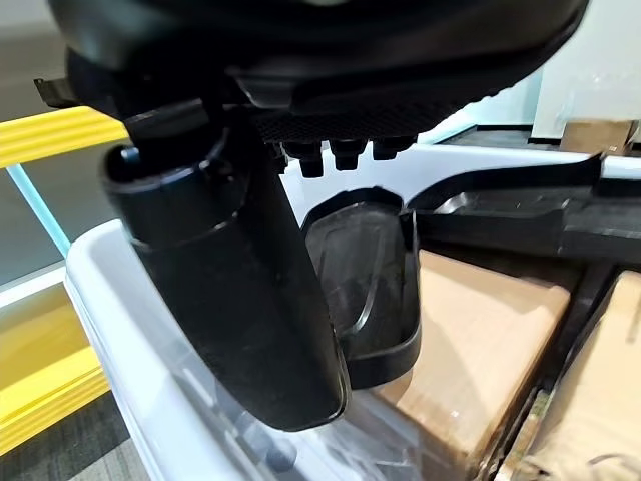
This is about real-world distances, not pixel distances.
The spot at 374,119 lies at a distance from the spot at 349,391 of about 8.2 cm.
The depth at the spot at 269,384 is 7.6 cm.
Relative to the camera, the spot at 95,437 is deeper than the spot at 302,378 by 58.0 cm.
The spot at 319,370 sits 7.8 cm from the camera.
The spot at 349,391 is at a depth of 9.9 cm.
Along the camera's viewing axis, the spot at 374,119 is 6.8 cm out.
